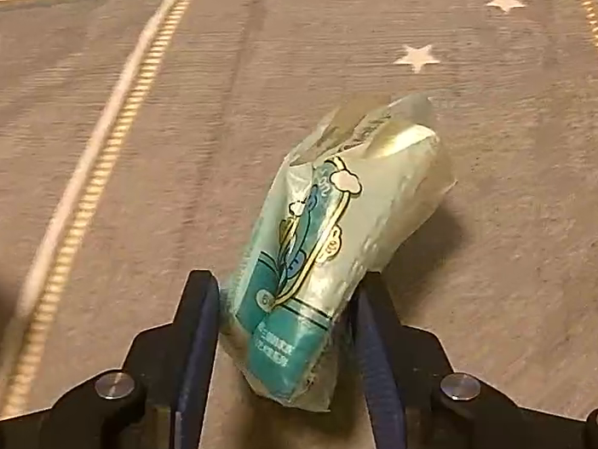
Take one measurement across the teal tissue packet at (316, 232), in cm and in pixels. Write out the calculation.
Actual size ≈ 3.3 cm
Edge pixels: (263, 203), (383, 269)
Size in the image = √((383 - 263)² + (269 - 203)²) = 137 px
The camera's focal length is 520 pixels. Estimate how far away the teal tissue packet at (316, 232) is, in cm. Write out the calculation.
Depth = focal length × actual size / size in the image = 520 × 3.3 / 137 = 12.5 cm
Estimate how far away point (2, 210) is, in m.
0.197
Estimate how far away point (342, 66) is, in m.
0.210
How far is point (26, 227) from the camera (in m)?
0.188
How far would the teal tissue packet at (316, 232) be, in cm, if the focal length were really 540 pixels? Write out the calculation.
Depth = focal length × actual size / size in the image = 540 × 3.3 / 137 = 13.0 cm
